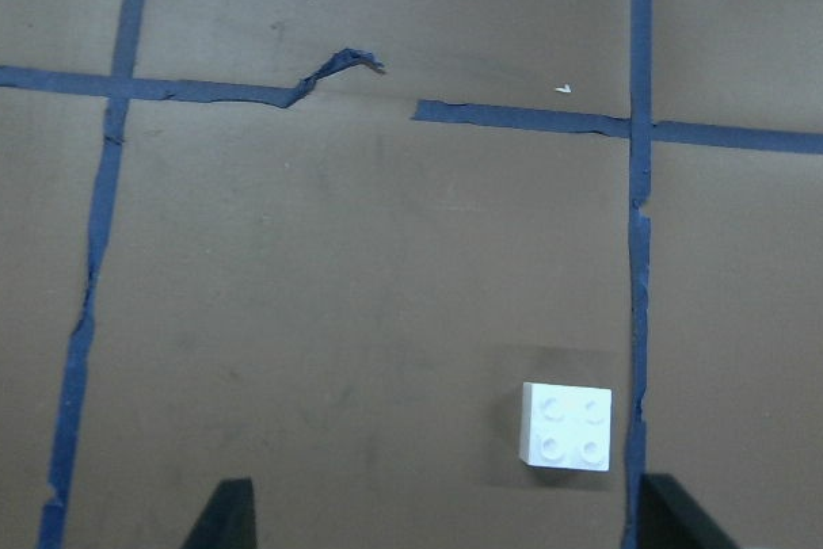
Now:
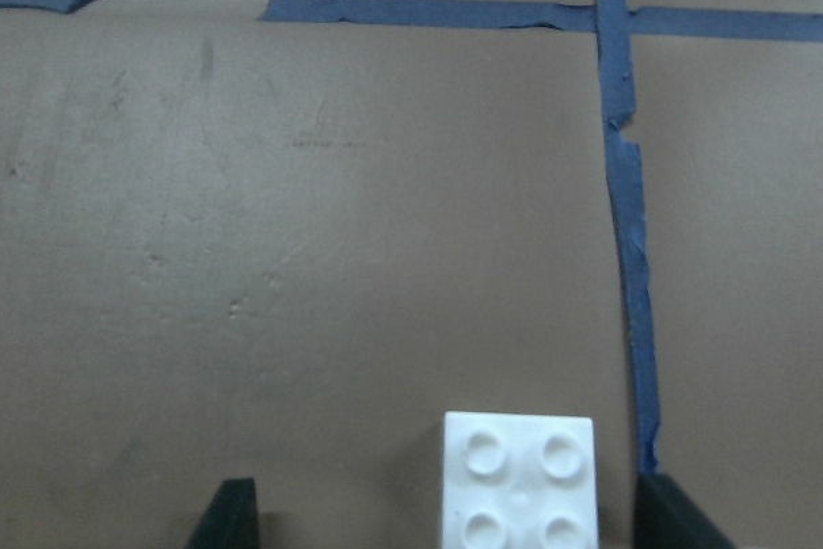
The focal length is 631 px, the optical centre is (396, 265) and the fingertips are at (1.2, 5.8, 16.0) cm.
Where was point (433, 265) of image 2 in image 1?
[521, 290]
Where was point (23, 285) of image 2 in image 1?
[278, 294]
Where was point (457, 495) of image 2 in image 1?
[537, 427]
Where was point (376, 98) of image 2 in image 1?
[488, 178]
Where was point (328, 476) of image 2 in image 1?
[458, 412]
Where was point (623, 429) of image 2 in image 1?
[625, 392]
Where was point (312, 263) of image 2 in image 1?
[450, 286]
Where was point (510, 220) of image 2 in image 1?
[568, 264]
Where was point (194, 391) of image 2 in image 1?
[382, 361]
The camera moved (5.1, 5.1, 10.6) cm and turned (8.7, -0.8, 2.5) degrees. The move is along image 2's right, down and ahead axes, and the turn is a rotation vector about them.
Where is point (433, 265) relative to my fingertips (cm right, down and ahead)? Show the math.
Match in image 1: (521, 290)
Lens distortion: small
Corrected for the turn = (521, 290) rotated by (-8.7, 0.8, -2.5) degrees = (536, 382)
Parallax in y = 382 - 265 = 117 px
Pixels from centre = 382 - 265 = 117 px
Depth = (focal length * move down - pixels from centre * move ahead) / parallax = (631 * 5.1 - 117 * 10.6) / 117 = (3218.1 - 1240.2) / 117 = 1977.9 / 117 = 16.9 cm
Right of the camera = (x - centre x) * depth / focal length = (433 - 396) * 16.9 / 631 = 1.0 cm
Down from the camera = (y - centre y) * depth / focal length = (265 - 265) * 16.9 / 631 = 0.0 cm
Offset = (right, down, depth) - fingertips = (1.0, 0.0, 16.9) - (1.2, 5.8, 16.0) = (-0.2, -5.8, 0.9) cm
If I closed now, would that point be between the fingertips? no
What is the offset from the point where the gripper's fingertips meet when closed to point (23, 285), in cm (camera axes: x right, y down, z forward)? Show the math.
Match in image 1: (278, 294)
Lens distortion: small
Corrected for the turn = (278, 294) rotated by (-8.7, 0.8, -2.5) degrees = (288, 396)
Parallax in x = 288 - 23 = 265 px
Pixels from centre = 288 - 396 = -108 px
Depth = (focal length * move right - pixels from centre * move ahead) / parallax = (631 * 5.1 - (-108) * 10.6) / 265 = (3218.1 - (-1144.8)) / 265 = 4362.9 / 265 = 16.5 cm
Right of the camera = (x - centre x) * depth / focal length = (23 - 396) * 16.5 / 631 = -9.8 cm
Down from the camera = (y - centre y) * depth / focal length = (285 - 265) * 16.5 / 631 = 0.5 cm
Offset = (right, down, depth) - fingertips = (-9.8, 0.5, 16.5) - (1.2, 5.8, 16.0) = (-11.0, -5.3, 0.5) cm
If I closed now, would that point be between the fingertips? no
